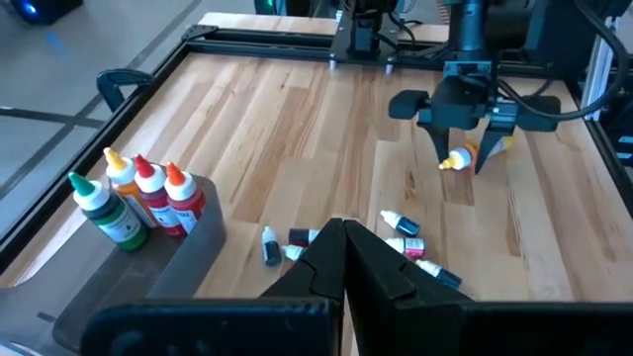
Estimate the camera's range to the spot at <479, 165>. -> 0.407 metres
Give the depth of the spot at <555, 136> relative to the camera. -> 0.483 metres
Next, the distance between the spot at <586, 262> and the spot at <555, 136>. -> 0.215 metres
